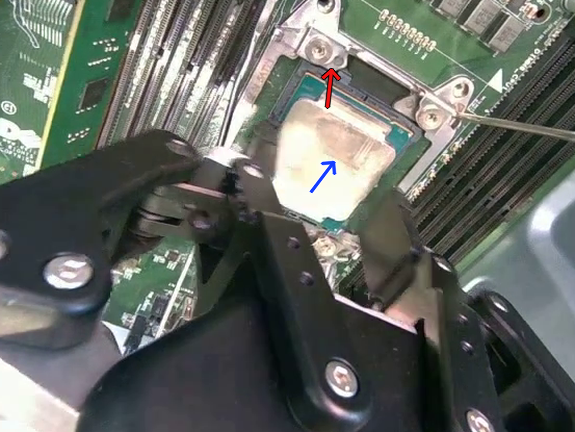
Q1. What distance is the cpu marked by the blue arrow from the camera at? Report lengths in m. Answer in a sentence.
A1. Seen from the camera, the cpu marked by the blue arrow lies at a depth of 0.151 meters.

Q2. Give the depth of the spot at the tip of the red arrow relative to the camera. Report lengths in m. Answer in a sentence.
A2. The camera's distance to the spot at the tip of the red arrow comes out to 0.137 meters.

